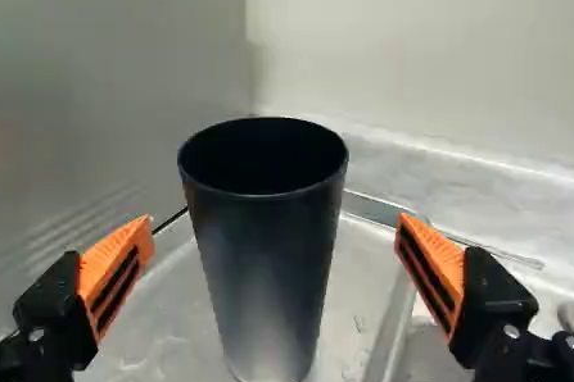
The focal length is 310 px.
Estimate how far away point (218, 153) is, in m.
0.189
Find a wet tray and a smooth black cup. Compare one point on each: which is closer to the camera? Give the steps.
Wet tray: pixel (150, 378), depth ≈ 21.6 cm
Smooth black cup: pixel (267, 274), depth ≈ 14.6 cm
Compare the depths: 14.6 < 21.6
Answer: smooth black cup
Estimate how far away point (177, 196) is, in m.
0.322
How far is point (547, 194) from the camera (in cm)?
29.4
